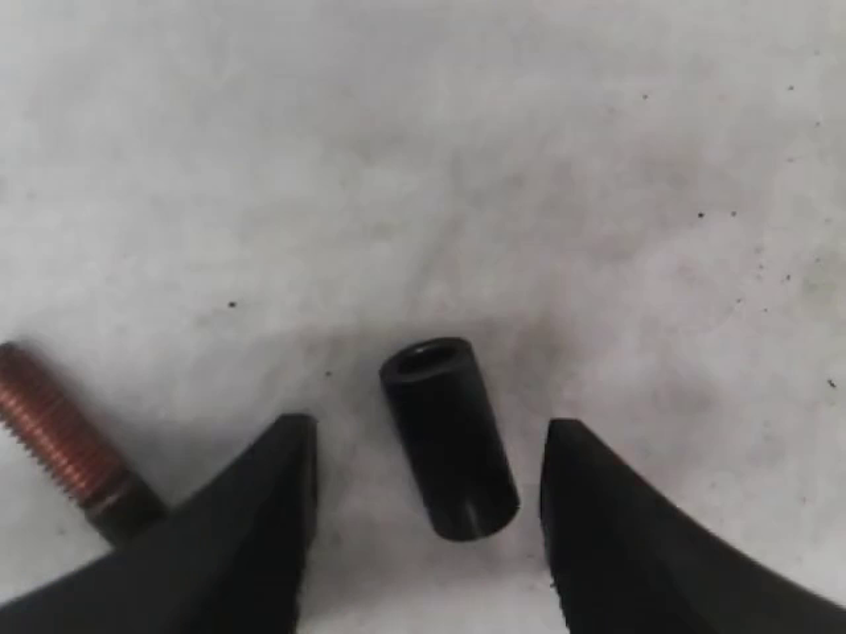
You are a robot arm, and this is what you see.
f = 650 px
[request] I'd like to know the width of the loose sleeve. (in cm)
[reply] Roughly 1.7 centimeters.
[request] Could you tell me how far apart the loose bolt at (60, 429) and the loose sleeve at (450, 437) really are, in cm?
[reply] Straight line: 6.2 centimeters.
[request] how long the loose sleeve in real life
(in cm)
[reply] close to 3.6 centimeters
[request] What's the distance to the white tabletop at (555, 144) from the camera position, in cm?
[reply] 12.7 centimeters from the camera.
